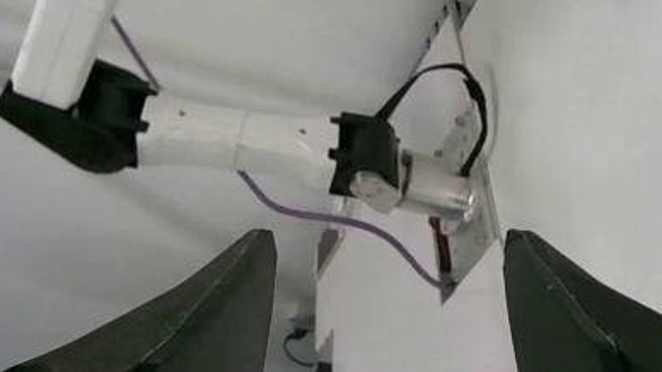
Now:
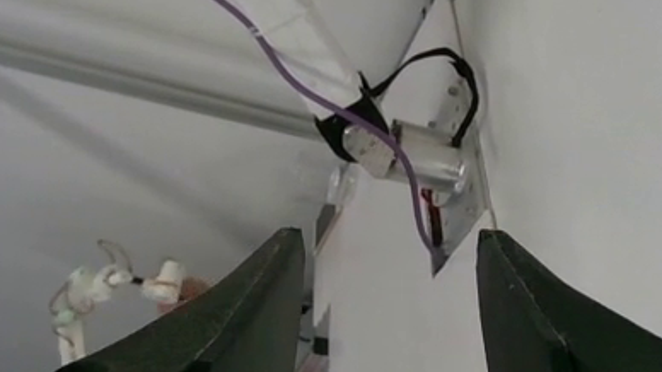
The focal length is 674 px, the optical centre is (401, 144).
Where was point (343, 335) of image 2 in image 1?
[346, 360]
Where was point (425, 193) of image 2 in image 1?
[433, 221]
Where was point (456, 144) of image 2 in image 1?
[464, 173]
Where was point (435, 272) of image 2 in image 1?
[444, 299]
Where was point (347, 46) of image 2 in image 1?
[351, 74]
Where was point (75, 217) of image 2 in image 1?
[77, 241]
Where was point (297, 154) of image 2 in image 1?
[300, 179]
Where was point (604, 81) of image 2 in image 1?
[615, 116]
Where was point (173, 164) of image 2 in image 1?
[176, 189]
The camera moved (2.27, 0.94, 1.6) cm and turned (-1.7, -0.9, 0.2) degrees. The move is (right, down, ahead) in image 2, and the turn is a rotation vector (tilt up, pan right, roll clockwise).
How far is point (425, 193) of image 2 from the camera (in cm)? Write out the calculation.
Match in image 1: (433, 221)
Lens distortion: small
Corrected for the turn = (433, 221) rotated by (1.7, 0.9, -0.2) degrees = (444, 201)
Parallax in x = 444 - 425 = 19 px
Pixels from centre = 444 - 401 = 43 px
Depth = (focal length × move right - pixels from centre × move ahead) / parallax = (674 × 2.27 - 43 × 1.6) / 19 = (1529.98 - 68.8) / 19 = 1461.18 / 19 = 76.9 cm
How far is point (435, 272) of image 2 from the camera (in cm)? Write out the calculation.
Match in image 1: (444, 299)
Lens distortion: small
Corrected for the turn = (444, 299) rotated by (1.7, 0.9, -0.2) degrees = (455, 278)
Parallax in x = 455 - 435 = 20 px
Pixels from centre = 455 - 401 = 54 px
Depth = (focal length × move right - pixels from centre × move ahead) / parallax = (674 × 2.27 - 54 × 1.6) / 20 = (1529.98 - 86.4) / 20 = 1443.58 / 20 = 72.2 cm
